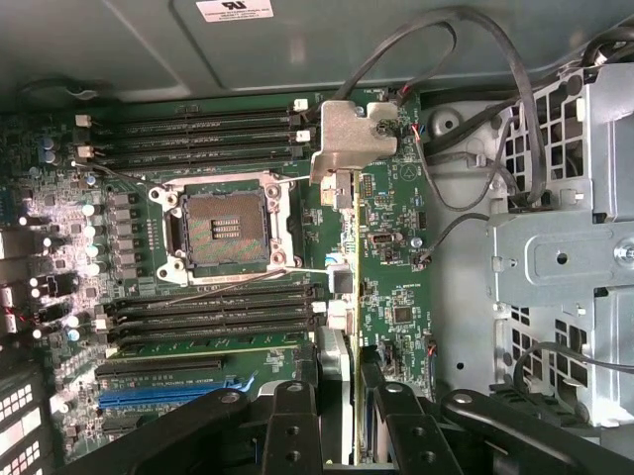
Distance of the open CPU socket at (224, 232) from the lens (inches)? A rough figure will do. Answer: 11 inches
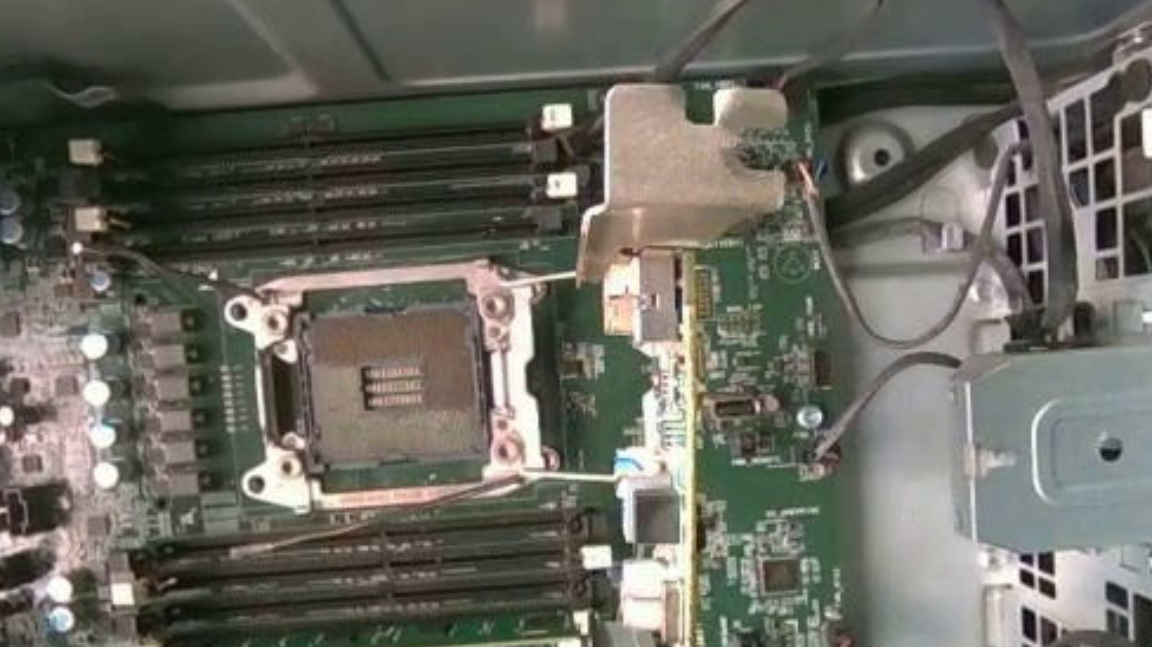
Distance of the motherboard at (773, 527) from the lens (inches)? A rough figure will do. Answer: 12 inches
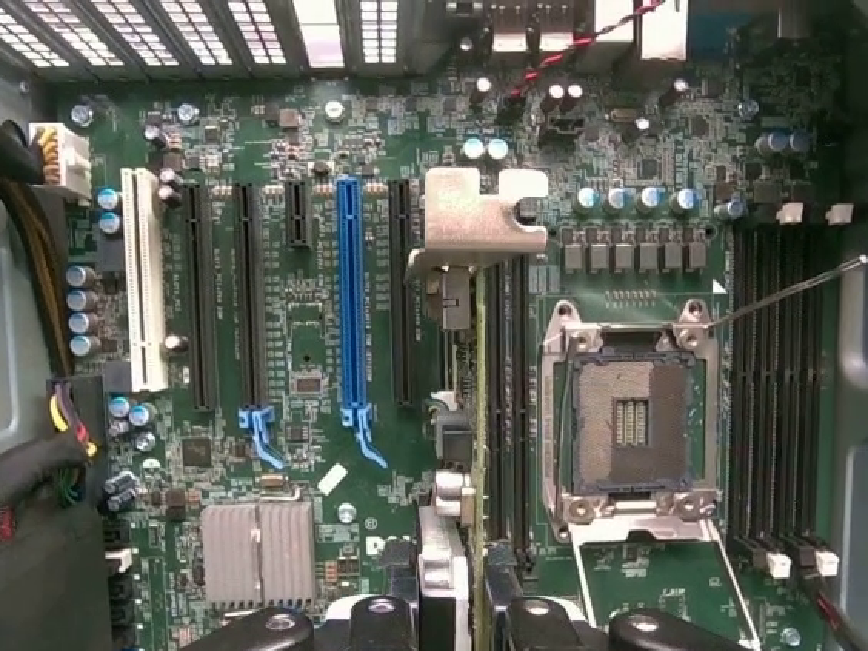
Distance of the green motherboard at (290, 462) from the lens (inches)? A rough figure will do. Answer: 10 inches
